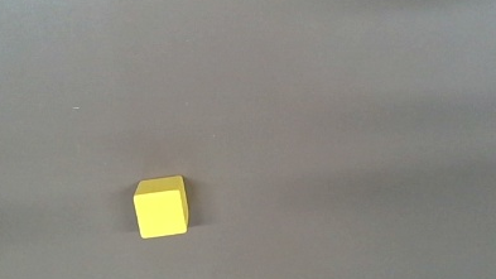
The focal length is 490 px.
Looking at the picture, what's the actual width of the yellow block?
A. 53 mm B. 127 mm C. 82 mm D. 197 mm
A
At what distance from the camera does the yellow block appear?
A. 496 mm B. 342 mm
A
